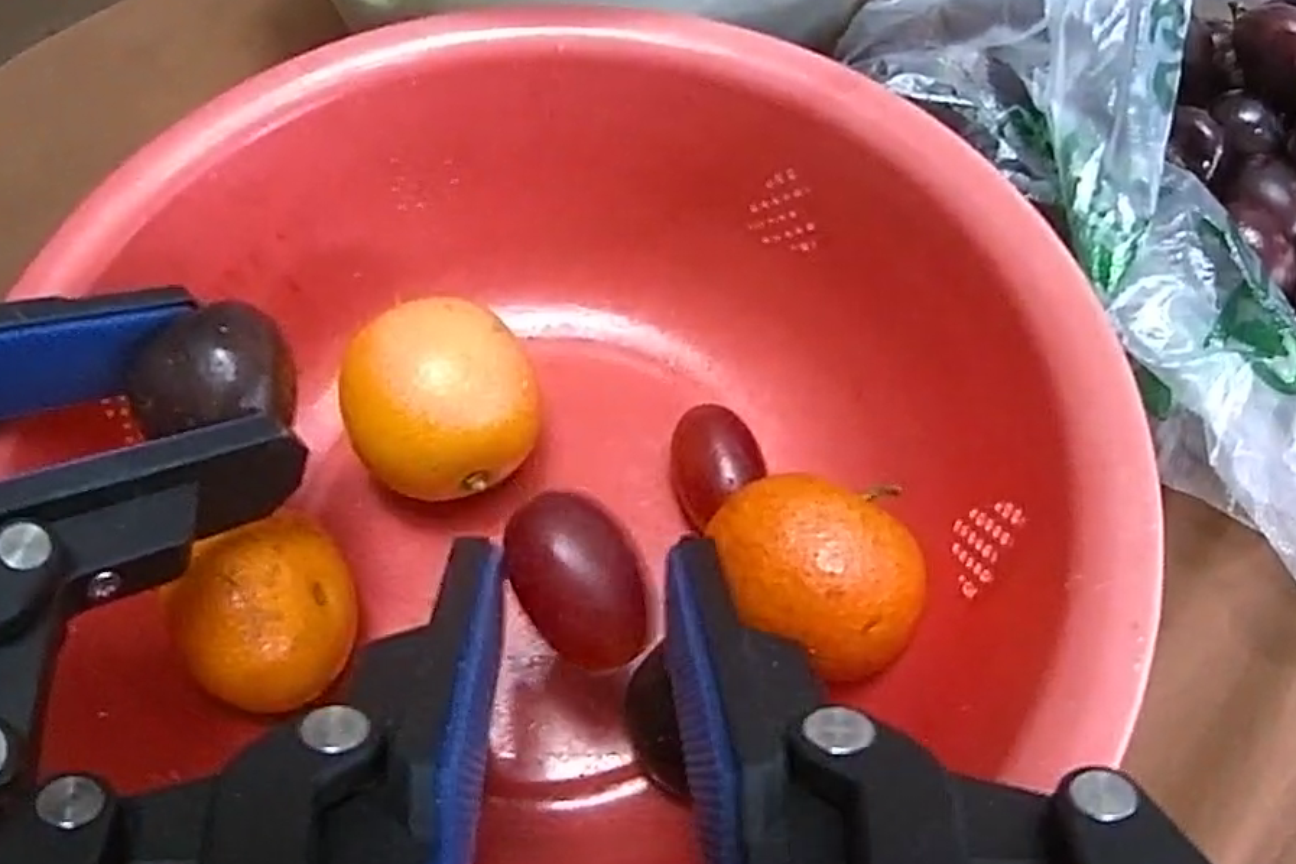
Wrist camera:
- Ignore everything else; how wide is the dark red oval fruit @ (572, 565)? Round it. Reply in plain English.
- My estimate is 2 cm.
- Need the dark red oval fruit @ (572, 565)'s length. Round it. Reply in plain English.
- around 3 cm
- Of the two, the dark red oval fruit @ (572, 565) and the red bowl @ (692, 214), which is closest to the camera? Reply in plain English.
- Should be the dark red oval fruit.
